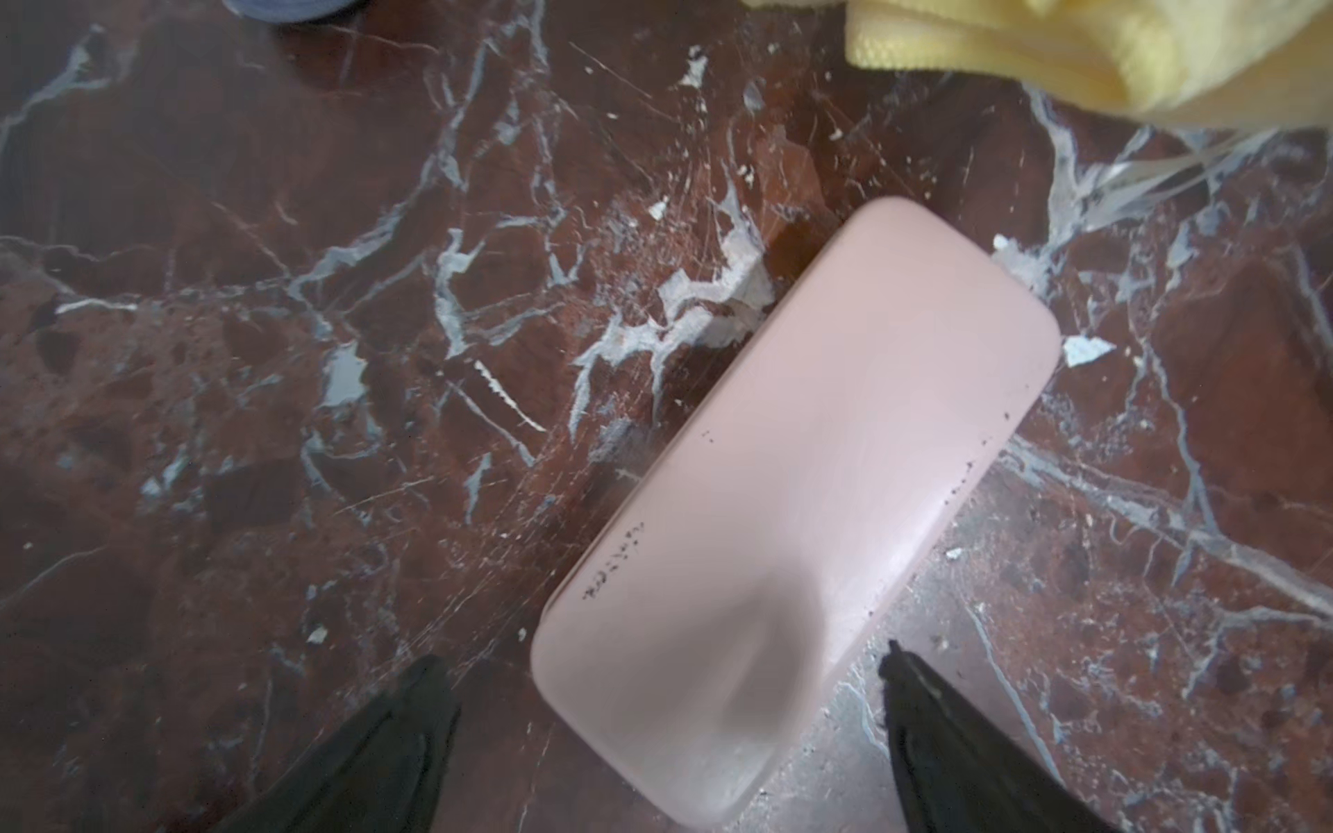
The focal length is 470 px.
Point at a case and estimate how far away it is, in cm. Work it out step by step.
Pixel: (792, 469)
Edge pixels: (603, 759), (992, 259)
Apparent span = sqrt((992 - 603)^2 + (759 - 259)^2) = 633 px
Physical span ≈ 16.0 cm
Depth = focal length * physical span / apparent span = 470 * 16.0 / 633 = 11.9 cm
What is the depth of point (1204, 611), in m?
0.148
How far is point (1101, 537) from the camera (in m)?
0.150
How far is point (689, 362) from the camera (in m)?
0.157
